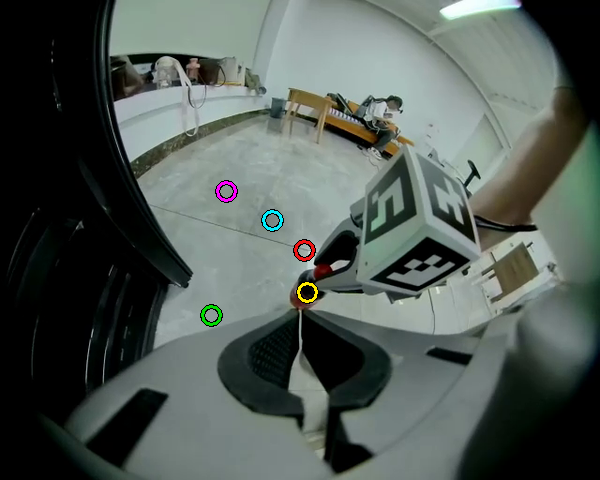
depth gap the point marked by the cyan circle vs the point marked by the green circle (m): 0.232
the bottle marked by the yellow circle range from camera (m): 0.240
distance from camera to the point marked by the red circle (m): 0.487
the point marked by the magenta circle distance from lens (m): 0.547
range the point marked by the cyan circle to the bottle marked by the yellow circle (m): 0.349
